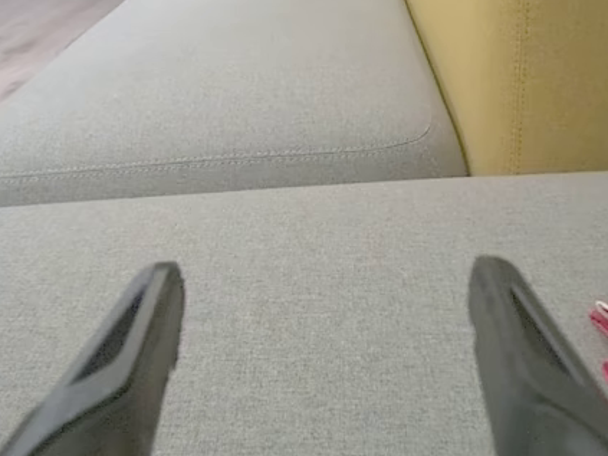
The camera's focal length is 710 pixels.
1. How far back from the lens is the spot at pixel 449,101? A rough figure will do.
~82 cm.
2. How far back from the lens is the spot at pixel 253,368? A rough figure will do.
~33 cm.
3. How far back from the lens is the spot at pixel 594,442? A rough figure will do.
~8 cm.
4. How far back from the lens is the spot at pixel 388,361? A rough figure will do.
~33 cm.
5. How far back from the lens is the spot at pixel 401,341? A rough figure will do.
~34 cm.
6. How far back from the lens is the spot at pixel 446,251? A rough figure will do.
~41 cm.
